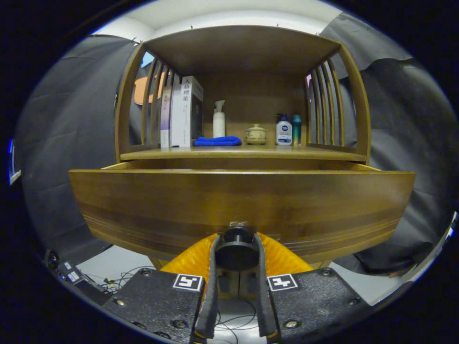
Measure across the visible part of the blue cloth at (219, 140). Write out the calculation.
Actual size ≈ 15.2 cm
Edge pixels: (194, 141), (240, 140)
Apparent size = √((240 - 194)² + (141 - 140)²) = 46 px
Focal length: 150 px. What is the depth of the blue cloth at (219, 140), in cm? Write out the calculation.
Depth = focal length × actual size / apparent size = 150 × 15.2 / 46 = 49.6 cm
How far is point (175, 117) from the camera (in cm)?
44.7
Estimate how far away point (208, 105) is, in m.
0.586
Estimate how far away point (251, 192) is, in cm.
13.6
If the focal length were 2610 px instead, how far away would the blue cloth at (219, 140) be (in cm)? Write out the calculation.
Depth = focal length × actual size / apparent size = 2610 × 15.2 / 46 = 862.4 cm
